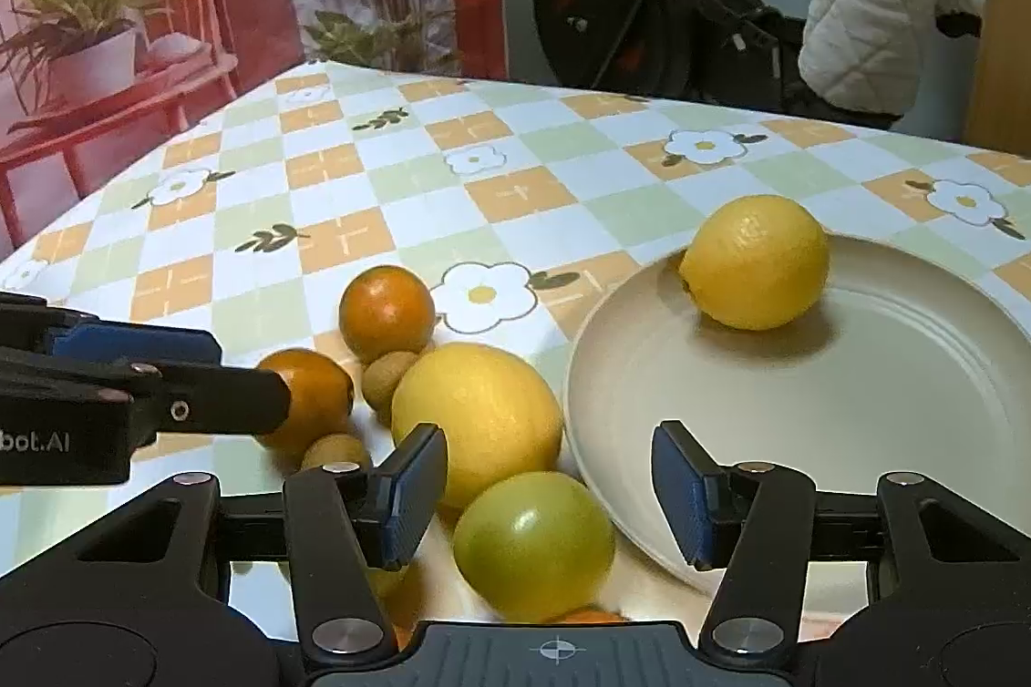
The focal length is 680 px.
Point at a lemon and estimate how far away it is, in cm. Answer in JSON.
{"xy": [756, 263], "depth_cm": 25.9}
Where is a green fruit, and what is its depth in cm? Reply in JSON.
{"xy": [535, 540], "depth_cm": 17.7}
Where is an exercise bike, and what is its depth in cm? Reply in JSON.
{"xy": [634, 6], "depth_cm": 121.5}
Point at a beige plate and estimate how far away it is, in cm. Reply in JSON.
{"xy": [927, 422], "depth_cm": 23.3}
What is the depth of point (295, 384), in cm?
23.7
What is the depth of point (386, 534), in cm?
9.8
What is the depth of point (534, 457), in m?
0.21
